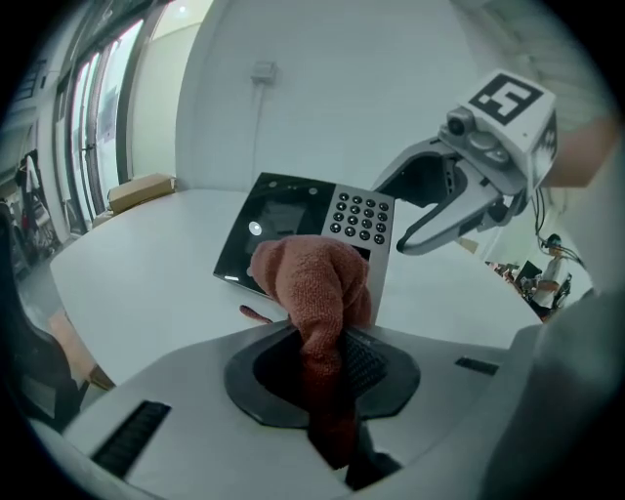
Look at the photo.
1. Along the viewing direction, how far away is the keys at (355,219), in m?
0.131 m
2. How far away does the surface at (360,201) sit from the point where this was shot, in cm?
13.6 cm
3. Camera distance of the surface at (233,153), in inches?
19.3 in
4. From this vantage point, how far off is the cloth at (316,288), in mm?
87 mm
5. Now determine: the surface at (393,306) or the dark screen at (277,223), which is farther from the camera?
The surface at (393,306)
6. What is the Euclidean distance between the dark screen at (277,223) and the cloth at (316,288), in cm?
7.7 cm
